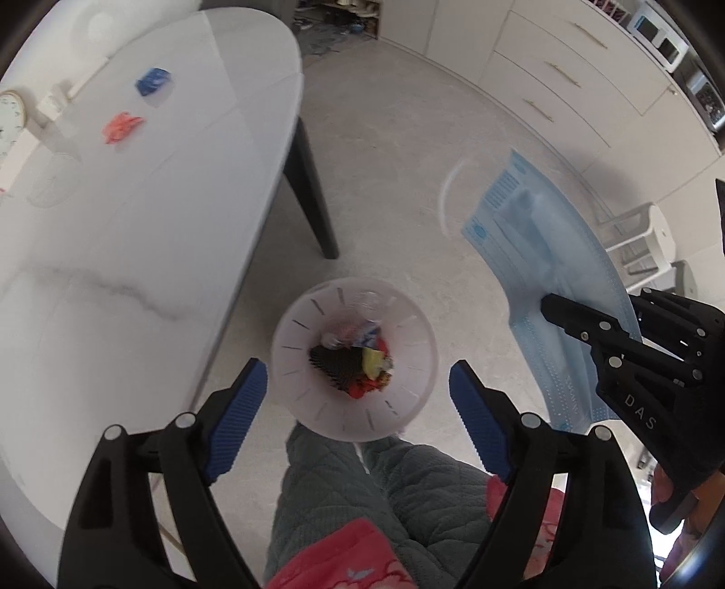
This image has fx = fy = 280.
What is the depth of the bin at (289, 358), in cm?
42.7
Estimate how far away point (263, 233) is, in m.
0.99
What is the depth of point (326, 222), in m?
0.70
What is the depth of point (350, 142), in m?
1.09
